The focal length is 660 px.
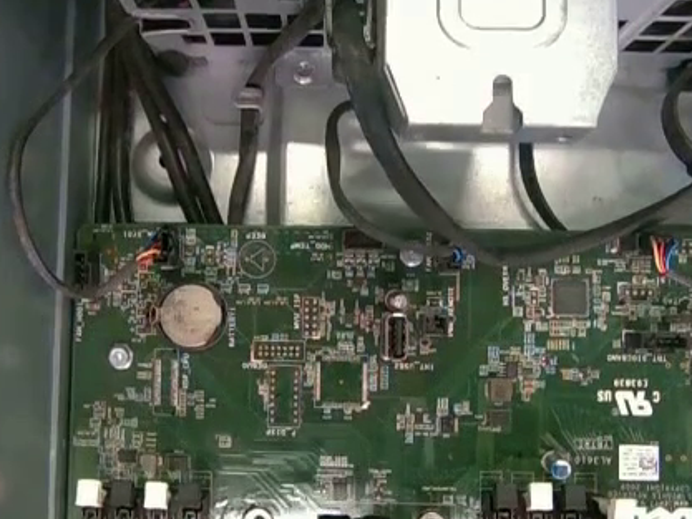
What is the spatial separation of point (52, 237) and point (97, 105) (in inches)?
2.25

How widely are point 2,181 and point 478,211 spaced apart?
0.150 metres

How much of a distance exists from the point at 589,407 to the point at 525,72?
0.122 metres

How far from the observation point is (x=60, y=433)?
204 millimetres

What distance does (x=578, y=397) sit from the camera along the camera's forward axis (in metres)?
0.214

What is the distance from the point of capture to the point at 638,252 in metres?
0.218

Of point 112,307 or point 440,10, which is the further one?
point 112,307

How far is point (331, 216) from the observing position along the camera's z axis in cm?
23.0

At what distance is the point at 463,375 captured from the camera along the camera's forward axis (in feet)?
0.700

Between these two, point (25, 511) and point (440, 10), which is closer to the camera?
point (440, 10)

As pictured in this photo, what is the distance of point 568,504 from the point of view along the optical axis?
7.56 inches

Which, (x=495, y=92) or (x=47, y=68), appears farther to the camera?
(x=47, y=68)

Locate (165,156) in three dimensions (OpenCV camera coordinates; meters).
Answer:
(-0.062, -0.035, 0.226)

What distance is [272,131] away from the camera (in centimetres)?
23.4

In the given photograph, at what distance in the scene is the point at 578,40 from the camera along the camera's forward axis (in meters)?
0.139

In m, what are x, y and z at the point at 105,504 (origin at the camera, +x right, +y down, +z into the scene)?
(-0.074, 0.076, 0.196)

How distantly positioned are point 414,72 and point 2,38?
109mm

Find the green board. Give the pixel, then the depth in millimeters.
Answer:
[336, 383], 212 millimeters
